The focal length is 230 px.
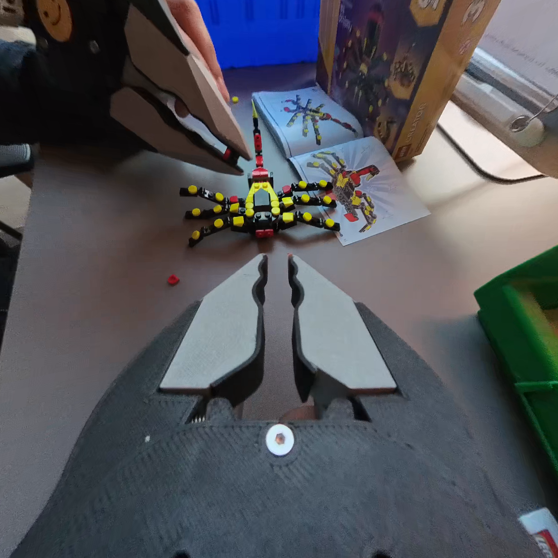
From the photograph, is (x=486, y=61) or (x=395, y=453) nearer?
(x=395, y=453)

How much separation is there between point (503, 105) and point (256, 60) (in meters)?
0.344

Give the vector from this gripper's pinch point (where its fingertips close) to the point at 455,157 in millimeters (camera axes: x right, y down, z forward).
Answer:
(210, -131, 125)

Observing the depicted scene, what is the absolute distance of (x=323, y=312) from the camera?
0.296 ft

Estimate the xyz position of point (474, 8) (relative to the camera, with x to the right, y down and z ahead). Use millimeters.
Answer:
(137, -189, 163)

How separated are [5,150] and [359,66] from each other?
513mm

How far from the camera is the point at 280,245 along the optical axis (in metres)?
0.223

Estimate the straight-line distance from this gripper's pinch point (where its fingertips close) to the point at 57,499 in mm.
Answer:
129

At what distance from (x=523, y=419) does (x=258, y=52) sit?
0.521 metres

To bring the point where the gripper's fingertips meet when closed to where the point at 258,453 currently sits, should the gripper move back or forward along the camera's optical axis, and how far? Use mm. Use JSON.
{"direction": "back", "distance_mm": 105}

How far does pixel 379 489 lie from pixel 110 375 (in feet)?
0.638

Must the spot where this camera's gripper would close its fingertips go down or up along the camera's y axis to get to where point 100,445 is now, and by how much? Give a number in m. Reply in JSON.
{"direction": "down", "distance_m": 0.051}

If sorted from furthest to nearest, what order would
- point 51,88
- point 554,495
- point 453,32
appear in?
point 51,88 → point 453,32 → point 554,495

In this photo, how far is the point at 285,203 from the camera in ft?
0.721

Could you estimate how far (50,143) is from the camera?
29.1 centimetres

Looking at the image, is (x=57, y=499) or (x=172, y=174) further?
(x=172, y=174)

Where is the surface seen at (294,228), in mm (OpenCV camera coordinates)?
(15, -50, 232)

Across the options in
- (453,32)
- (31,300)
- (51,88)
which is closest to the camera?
(453,32)

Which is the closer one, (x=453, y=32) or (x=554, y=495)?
(x=554, y=495)

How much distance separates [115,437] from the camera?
53mm

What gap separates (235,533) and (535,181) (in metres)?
0.395

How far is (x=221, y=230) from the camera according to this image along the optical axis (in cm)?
23.1

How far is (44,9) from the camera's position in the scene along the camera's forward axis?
0.146 metres

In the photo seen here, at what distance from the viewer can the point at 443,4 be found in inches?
6.32

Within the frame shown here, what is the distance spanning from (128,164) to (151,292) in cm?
17.6

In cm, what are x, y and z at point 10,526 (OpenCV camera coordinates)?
(-15.5, 14.2, 13.5)

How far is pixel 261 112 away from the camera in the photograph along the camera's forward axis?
31.6 cm
